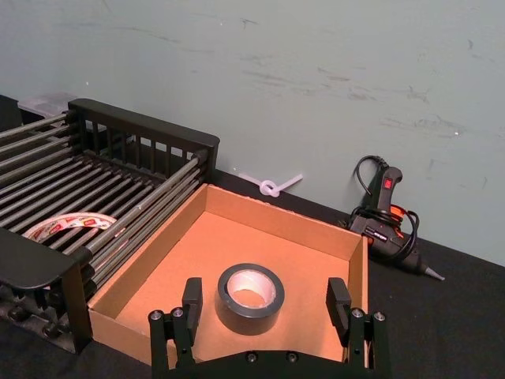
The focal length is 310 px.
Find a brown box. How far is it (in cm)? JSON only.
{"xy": [222, 229], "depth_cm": 37.5}
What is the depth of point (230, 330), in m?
0.264
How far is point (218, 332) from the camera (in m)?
0.261
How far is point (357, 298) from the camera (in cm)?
28.2
